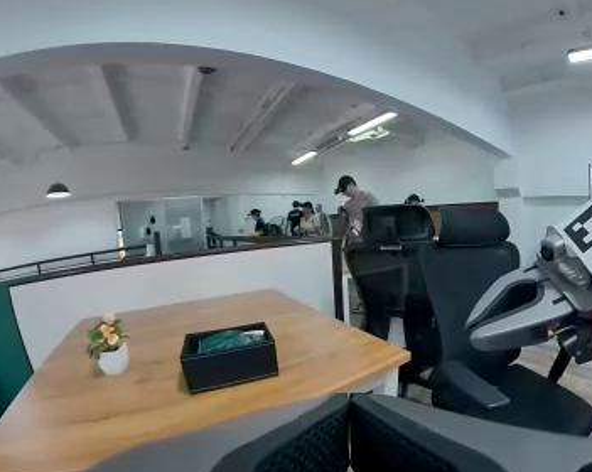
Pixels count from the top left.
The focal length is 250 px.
Question: please estimate depth for point (x=488, y=135)
In metres, please.
Answer: 2.71

Question: Estimate the distance that separates point (x=495, y=91) and point (x=181, y=108). In metres, please.
Answer: 5.69

Question: Please verify whether the lens is less than 1.4 meters from point (x=498, y=388). Write 1 for yes and 0 for no.
Answer: 1

Question: Depth of point (x=520, y=316) from the viewer in metres?
Answer: 0.16

Question: checking depth order, point (x=132, y=440) or point (x=181, y=108) nearer the camera?
Answer: point (x=132, y=440)

Question: How much distance separates the camera from point (x=495, y=91) in metres?
Answer: 2.89

Question: From the viewpoint of this shot, is point (x=309, y=107) under 3 meters away? Write 1 for yes and 0 for no.
Answer: 0

